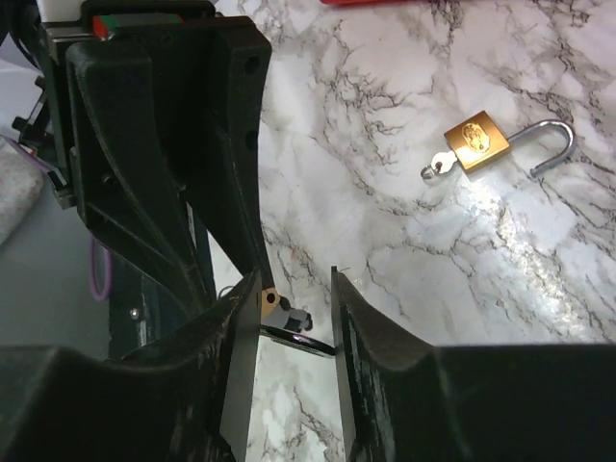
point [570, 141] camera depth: 228 mm
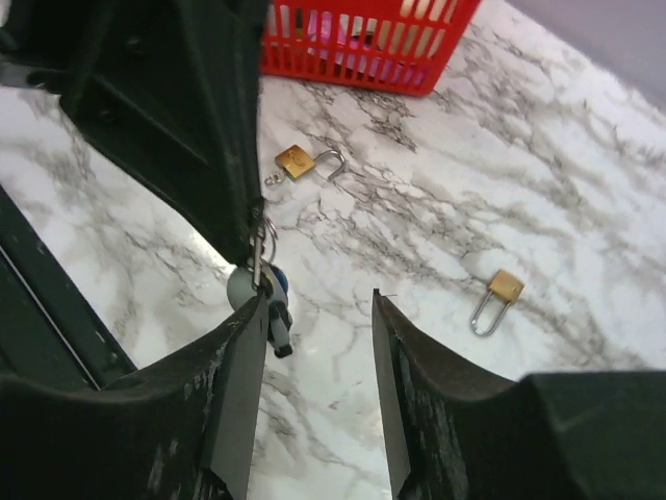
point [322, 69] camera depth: 497 mm
